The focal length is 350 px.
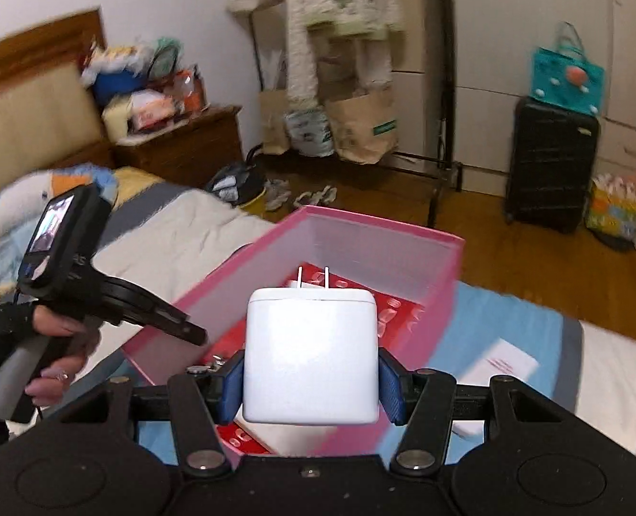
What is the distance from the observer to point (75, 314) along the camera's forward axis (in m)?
0.216

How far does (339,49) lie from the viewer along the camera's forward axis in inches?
59.71

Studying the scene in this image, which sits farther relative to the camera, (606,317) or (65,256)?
(606,317)

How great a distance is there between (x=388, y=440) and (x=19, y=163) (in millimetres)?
1193

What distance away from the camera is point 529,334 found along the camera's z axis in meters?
0.366

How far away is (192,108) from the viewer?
3.697ft

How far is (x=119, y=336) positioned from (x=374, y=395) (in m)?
0.438

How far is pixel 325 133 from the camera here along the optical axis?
5.134 ft

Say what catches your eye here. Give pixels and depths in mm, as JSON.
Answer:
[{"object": "pink box", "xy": [382, 242], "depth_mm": 408}, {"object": "white card", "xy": [505, 358], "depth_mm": 325}, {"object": "big white charger", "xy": [311, 356], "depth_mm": 121}, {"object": "nightstand", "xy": [185, 146], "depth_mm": 1101}, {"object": "black suitcase", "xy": [551, 167], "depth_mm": 1152}]

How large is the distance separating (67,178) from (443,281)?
0.866 meters

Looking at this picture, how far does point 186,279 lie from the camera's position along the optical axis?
0.528 metres

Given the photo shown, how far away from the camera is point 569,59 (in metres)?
0.910

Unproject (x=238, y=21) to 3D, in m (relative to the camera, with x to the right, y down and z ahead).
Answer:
(-0.385, -1.183, 1.458)

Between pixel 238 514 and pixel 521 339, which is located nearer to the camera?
pixel 238 514

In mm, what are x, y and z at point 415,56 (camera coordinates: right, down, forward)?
(459, -953, 1446)

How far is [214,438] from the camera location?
0.061 m

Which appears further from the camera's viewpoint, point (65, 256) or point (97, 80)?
point (97, 80)

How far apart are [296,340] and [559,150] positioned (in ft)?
4.679
